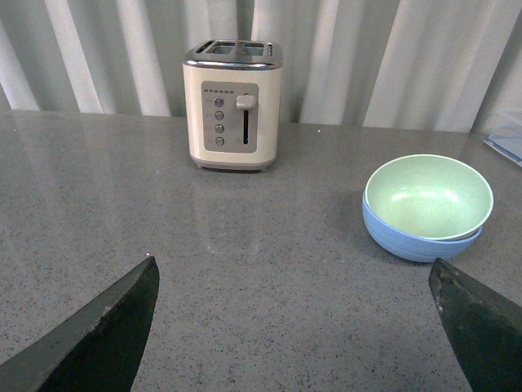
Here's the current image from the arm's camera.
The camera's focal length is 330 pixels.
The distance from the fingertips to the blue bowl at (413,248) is 0.290 metres.
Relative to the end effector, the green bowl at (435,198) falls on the right.
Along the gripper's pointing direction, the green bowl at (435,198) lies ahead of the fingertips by 0.287 metres.
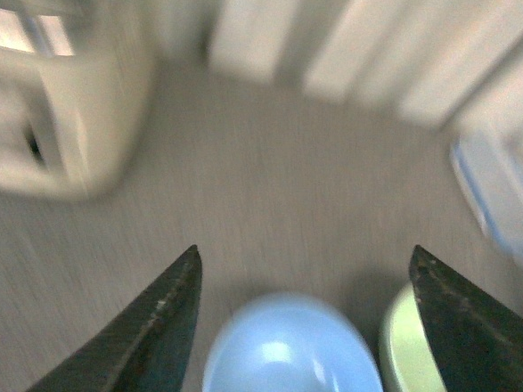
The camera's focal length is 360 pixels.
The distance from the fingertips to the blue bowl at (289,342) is 0.209 metres.
